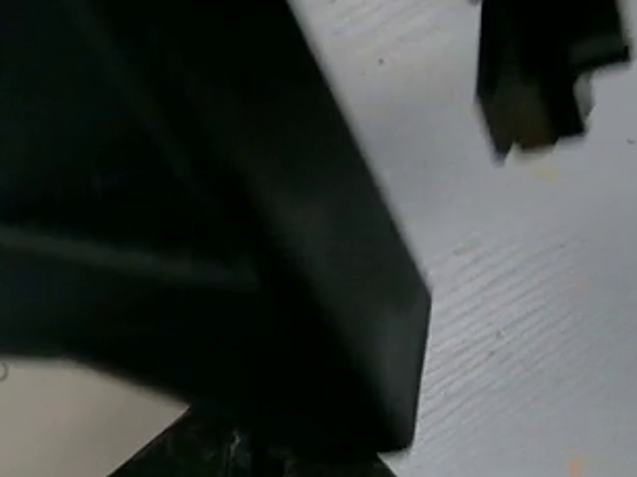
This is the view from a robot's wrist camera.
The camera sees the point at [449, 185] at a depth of 26.0 cm.
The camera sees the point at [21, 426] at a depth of 23.8 cm.
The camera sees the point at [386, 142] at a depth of 25.7 cm.
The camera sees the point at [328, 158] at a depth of 7.1 cm.
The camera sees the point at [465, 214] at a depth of 26.0 cm.
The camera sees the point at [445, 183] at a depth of 26.0 cm.
